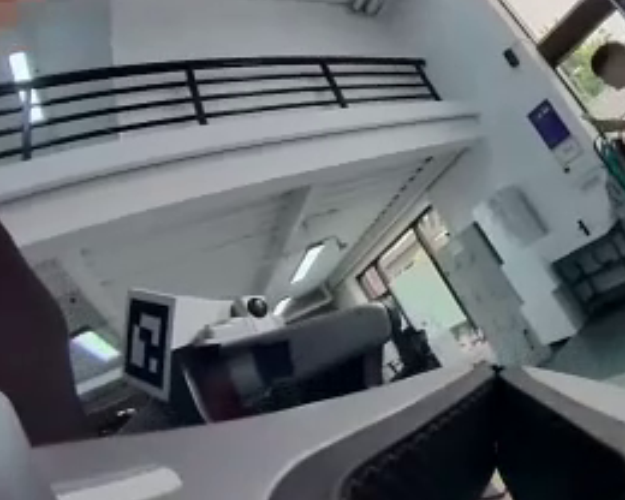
Question: How far does the point at column 606, row 164 lie from the point of view of this shot?
Answer: approx. 7.5 feet

Question: How far does the point at column 486, row 275 lie from the point of view of this shot?
Answer: approx. 12.0 feet

Question: How far does the point at column 441, row 85 lie from the point of view of this shot?
Answer: approx. 12.5 feet

Question: How far does the point at column 195, row 330 lie from the point of view of this shot?
Answer: approx. 0.8 feet

